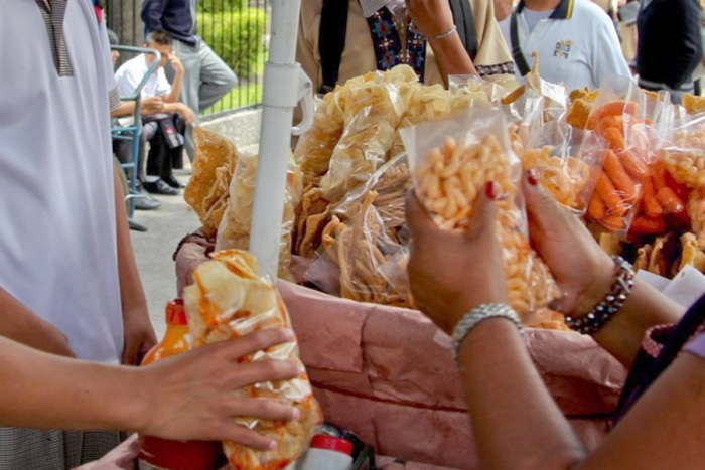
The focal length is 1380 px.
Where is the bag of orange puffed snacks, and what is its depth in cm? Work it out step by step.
Pixel: (459, 188)
Edge pixels: (437, 120), (544, 305)
Apparent size = sqrt((544 - 437)**2 + (305 - 120)**2) = 214 px
Physical size ~ 20.1 cm
Depth = focal length * physical size / apparent size = 1380 * 20.1 / 214 = 129.6 cm
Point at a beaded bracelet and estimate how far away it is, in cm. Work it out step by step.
Pixel: (608, 301)
Edge pixels: (581, 332), (632, 269)
Apparent size = sqrt((632 - 581)**2 + (332 - 269)**2) = 81 px
Physical size ~ 8.1 cm
Depth = focal length * physical size / apparent size = 1380 * 8.1 / 81 = 138.0 cm
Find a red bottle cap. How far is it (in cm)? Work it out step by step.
Pixel: (331, 444)
Edge pixels: (311, 440), (351, 448)
Apparent size = sqrt((351 - 311)**2 + (448 - 440)**2) = 41 px
Physical size ~ 4.2 cm
Depth = focal length * physical size / apparent size = 1380 * 4.2 / 41 = 141.4 cm
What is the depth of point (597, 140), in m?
1.707
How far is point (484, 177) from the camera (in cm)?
128.2
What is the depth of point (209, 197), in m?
1.764
